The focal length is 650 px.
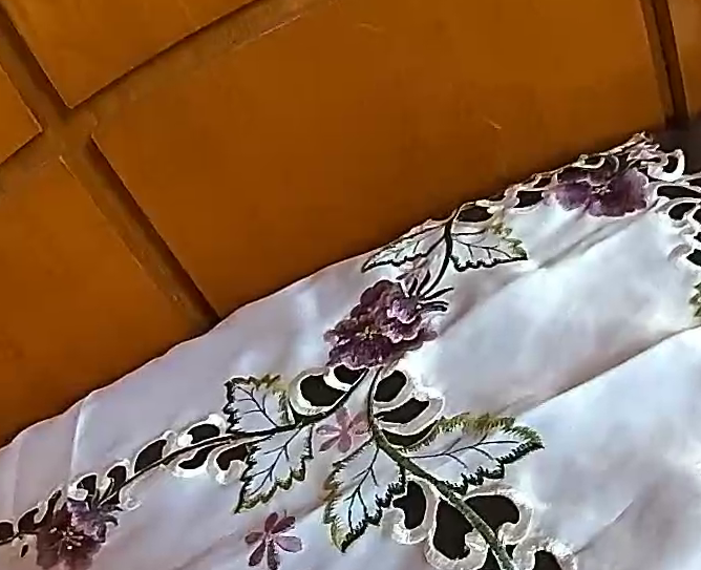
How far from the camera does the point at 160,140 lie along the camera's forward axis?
40.2cm

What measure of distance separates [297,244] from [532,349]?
0.717ft

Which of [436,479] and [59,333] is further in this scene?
[59,333]

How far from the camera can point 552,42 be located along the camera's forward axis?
403 mm

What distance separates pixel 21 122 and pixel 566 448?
14.69 inches

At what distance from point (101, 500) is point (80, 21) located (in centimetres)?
28.5

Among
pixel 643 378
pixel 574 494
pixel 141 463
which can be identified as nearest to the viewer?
pixel 574 494

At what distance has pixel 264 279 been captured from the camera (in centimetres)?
46.6

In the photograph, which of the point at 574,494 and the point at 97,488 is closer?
the point at 574,494

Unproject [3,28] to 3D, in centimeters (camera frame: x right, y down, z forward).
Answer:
(-21.7, -17.0, 34.2)

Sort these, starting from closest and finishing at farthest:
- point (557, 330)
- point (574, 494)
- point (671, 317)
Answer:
point (574, 494) < point (671, 317) < point (557, 330)

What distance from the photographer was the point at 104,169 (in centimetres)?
40.5

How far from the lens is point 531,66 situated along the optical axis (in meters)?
0.410

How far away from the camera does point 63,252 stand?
0.427 m

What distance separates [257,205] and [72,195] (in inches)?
5.03

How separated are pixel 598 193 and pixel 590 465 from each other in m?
0.184

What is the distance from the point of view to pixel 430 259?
0.364m

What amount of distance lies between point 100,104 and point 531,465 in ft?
1.088

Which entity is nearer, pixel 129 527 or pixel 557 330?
pixel 557 330

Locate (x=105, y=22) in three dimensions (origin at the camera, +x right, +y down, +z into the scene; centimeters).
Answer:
(-15.1, -16.6, 35.6)

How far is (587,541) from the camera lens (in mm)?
201

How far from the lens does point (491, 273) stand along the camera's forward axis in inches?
13.11

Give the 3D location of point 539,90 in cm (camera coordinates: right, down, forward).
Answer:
(12.5, -13.8, 42.0)
